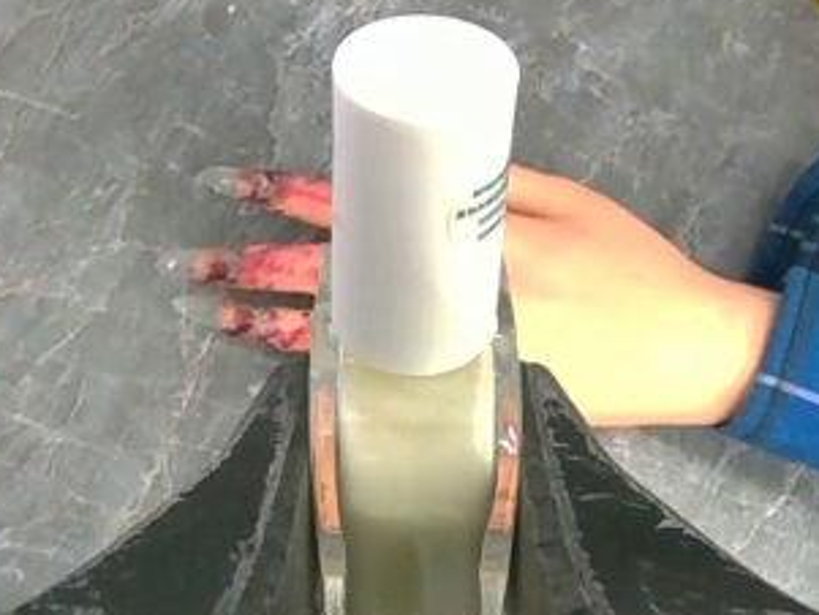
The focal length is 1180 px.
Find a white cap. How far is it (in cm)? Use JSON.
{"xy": [423, 66], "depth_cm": 9.7}
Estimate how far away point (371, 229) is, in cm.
10.1
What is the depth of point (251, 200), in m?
0.398
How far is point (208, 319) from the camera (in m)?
0.391
